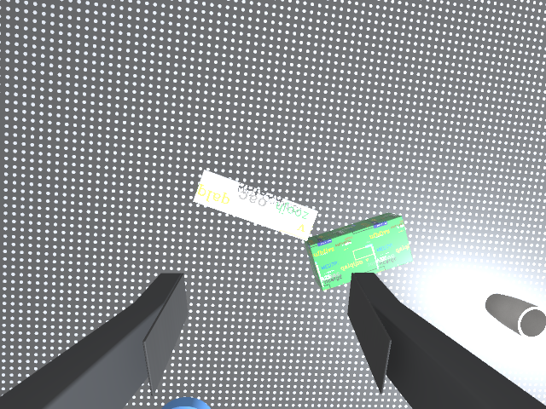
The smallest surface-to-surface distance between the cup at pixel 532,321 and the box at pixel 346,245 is 17.0 cm.
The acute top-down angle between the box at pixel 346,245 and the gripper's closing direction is 17°.
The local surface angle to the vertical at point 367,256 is 90°.
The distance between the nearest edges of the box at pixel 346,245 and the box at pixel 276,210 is 0.8 cm.
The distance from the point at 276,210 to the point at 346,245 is 11.0 cm.
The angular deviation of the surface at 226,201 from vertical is 90°.
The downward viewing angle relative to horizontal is 83°.
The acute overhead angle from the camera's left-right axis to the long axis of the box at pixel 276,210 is 20°.
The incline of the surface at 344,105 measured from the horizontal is 0°.
